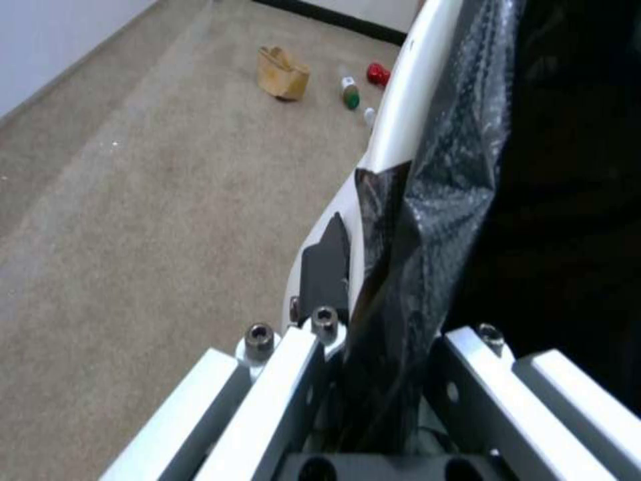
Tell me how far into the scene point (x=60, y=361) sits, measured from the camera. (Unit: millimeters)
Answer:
401 mm
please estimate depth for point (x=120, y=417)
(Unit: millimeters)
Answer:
378 mm
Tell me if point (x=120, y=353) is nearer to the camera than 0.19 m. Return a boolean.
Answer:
False
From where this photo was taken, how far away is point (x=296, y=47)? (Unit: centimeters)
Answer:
126.0 cm
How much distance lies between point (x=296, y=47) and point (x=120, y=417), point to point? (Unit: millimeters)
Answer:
1146 mm
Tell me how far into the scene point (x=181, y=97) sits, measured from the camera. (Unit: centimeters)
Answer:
84.6 cm
